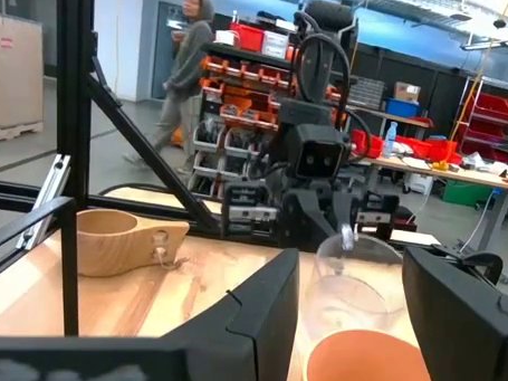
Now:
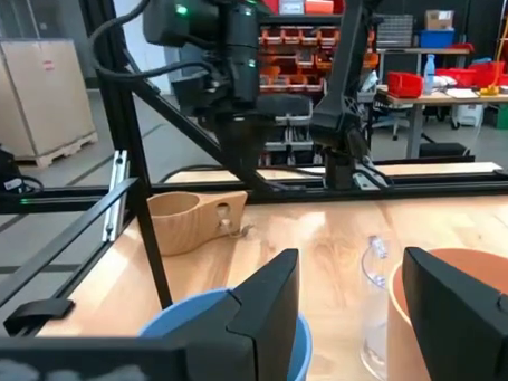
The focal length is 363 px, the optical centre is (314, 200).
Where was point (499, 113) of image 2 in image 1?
[446, 187]
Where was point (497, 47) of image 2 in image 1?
[453, 128]
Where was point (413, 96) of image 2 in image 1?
[372, 156]
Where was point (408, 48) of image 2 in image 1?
[375, 111]
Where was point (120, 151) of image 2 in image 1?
[62, 155]
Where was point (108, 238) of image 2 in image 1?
[24, 245]
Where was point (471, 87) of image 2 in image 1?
[425, 159]
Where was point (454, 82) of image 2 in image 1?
[411, 151]
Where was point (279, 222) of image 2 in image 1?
[217, 260]
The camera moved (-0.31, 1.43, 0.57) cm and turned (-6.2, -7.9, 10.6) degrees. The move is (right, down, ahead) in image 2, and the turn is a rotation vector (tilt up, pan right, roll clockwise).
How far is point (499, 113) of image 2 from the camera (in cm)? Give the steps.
Same point in image 1: (446, 187)
Lens distortion: small
Without the rotation = (446, 187) rotated by (6.2, 7.9, -10.6) degrees = (499, 115)
Shift in y = 115 - 113 = 2 px, too small to triangulate
Depth ~ 388.0 cm
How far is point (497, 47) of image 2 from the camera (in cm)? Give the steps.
Same point in image 1: (453, 128)
Lens distortion: small
Without the rotation = (453, 128) rotated by (6.2, 7.9, -10.6) degrees = (498, 48)
Shift in x = 498 - 497 = 1 px, too small to triangulate
Depth ~ 365.2 cm
